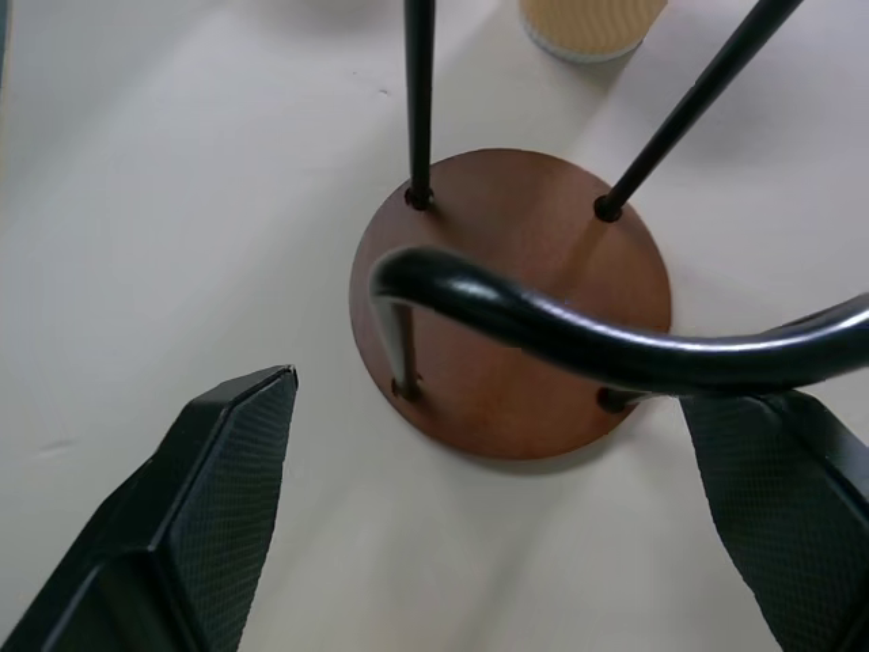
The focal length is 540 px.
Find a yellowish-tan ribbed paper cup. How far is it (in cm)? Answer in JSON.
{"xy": [594, 29], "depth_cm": 19.6}
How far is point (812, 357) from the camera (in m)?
0.061
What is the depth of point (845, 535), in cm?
6.1
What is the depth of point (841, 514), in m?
0.061
